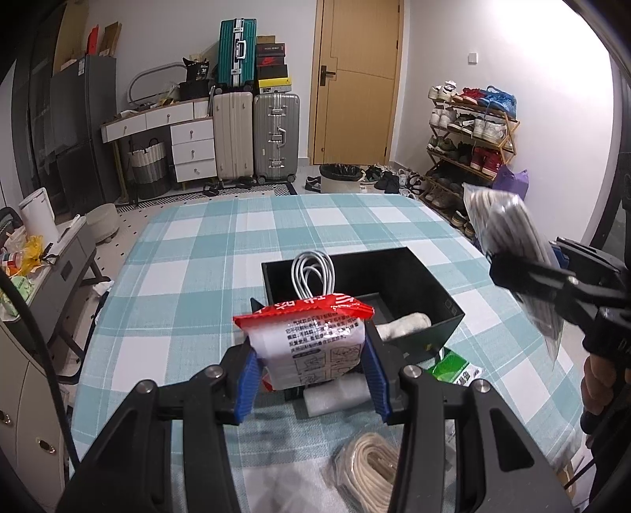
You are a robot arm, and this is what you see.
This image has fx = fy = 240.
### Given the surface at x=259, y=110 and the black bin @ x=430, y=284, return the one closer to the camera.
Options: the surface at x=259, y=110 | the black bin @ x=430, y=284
the black bin @ x=430, y=284

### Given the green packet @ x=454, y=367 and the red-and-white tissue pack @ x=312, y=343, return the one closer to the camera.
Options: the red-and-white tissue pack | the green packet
the red-and-white tissue pack

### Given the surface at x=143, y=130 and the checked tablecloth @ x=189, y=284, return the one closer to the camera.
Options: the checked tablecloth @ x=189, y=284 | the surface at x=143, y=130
the checked tablecloth @ x=189, y=284

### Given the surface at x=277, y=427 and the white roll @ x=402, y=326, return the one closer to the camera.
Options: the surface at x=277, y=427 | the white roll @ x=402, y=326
the surface at x=277, y=427

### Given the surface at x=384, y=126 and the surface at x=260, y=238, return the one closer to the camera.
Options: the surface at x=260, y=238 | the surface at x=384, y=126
the surface at x=260, y=238

